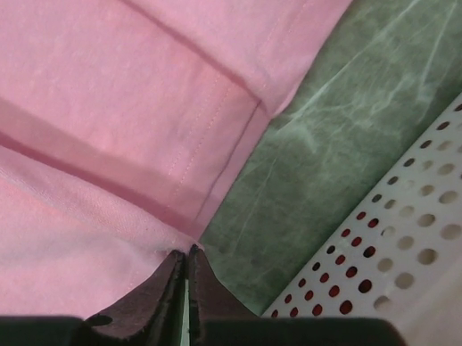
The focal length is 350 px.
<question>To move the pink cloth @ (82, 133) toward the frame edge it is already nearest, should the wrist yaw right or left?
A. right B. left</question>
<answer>A</answer>
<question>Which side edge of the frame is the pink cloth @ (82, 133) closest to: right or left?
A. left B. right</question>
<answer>A</answer>
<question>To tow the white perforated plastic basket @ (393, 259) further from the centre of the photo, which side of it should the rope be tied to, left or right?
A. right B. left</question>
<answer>A</answer>
